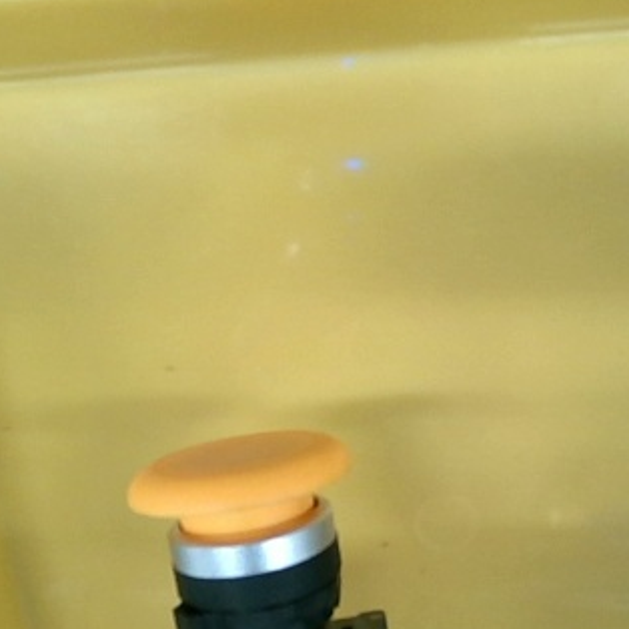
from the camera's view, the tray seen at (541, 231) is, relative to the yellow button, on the right.
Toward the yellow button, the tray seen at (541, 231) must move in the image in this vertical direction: down.
